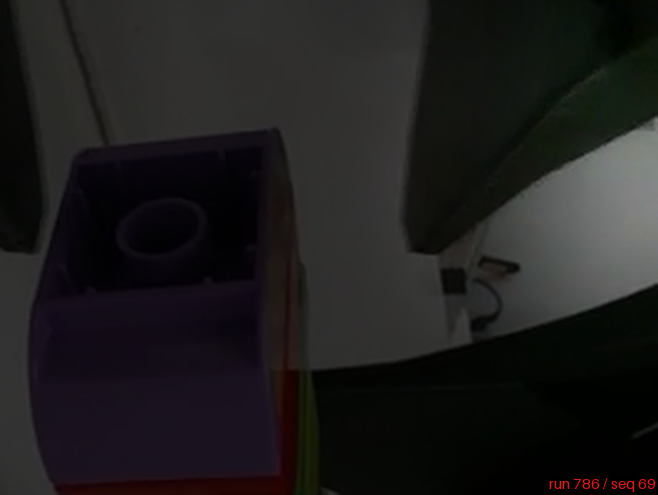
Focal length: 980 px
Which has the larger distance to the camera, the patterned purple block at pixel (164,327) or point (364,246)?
Measured from the camera, the farther of the patterned purple block at pixel (164,327) and point (364,246) is point (364,246).
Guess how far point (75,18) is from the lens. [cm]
The photo places point (75,18) at a depth of 40.0 centimeters.
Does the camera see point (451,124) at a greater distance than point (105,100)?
Nope
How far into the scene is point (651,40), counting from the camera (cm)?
Point (651,40) lies at roughly 7.9 centimeters from the camera.
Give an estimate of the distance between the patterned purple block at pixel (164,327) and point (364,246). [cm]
A straight line from the patterned purple block at pixel (164,327) to point (364,246) would be 65.6 centimeters long.
